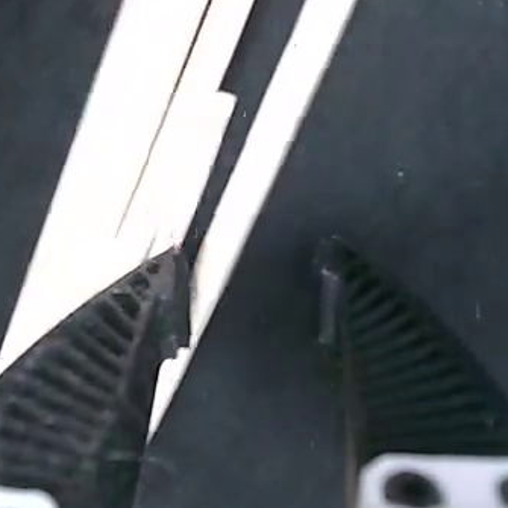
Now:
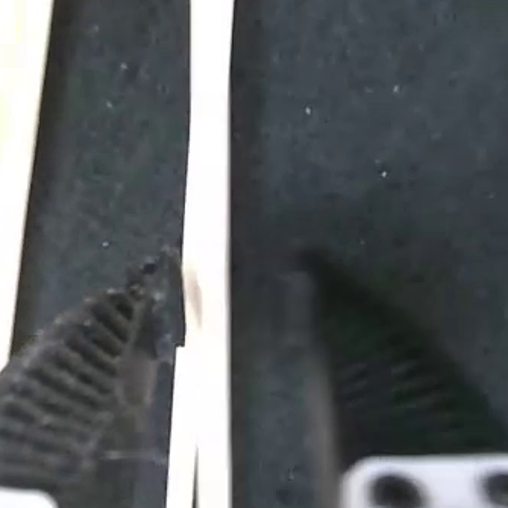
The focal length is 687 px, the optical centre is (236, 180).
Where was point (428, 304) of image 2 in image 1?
hidden
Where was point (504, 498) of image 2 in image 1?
on the gripper
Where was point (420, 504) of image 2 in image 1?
on the gripper
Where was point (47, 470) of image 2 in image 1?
on the gripper
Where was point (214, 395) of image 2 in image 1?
out of view
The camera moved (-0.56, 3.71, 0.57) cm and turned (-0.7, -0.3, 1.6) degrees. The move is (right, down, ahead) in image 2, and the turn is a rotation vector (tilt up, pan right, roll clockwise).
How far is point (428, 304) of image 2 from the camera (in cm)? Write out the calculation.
In image 1: hidden, so can't triangulate
Depth by eye ≈ 13.9 cm
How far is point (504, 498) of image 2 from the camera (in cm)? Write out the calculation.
In image 1: it moves with the camera, so can't triangulate
Depth by eye ≈ 7.6 cm
